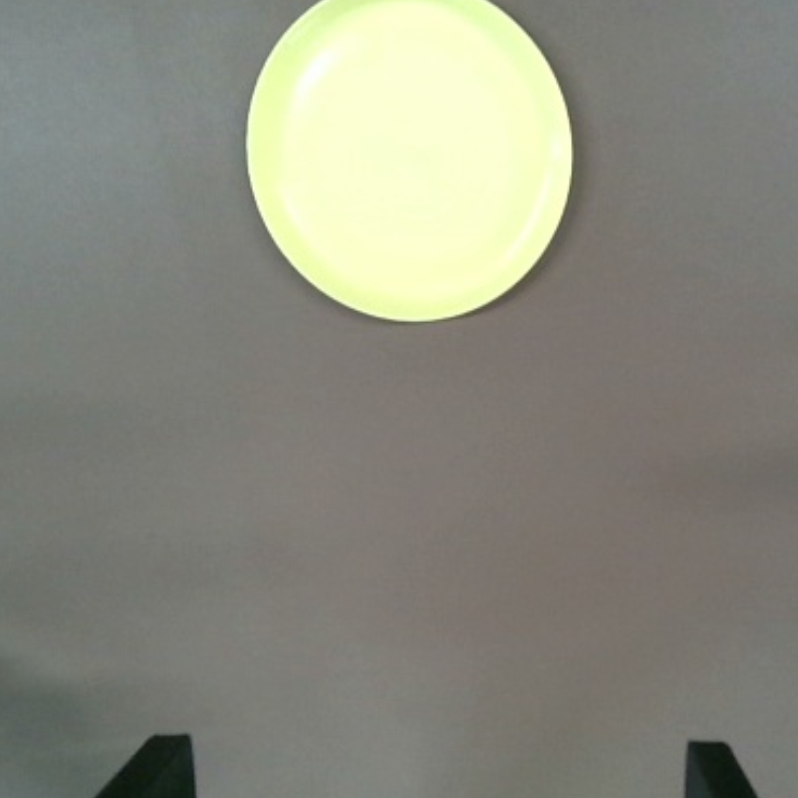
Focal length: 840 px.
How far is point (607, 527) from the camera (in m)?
0.56
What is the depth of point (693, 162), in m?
0.48
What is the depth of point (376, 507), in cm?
55.6
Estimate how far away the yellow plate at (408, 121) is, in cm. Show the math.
Actual size ≈ 18.4 cm
Edge pixels: (246, 149), (570, 149)
Size in pixels = 570 - 246 = 324 px
Distance = focal length * actual size / size in pixels = 840 * 18.4 / 324 = 47.7 cm
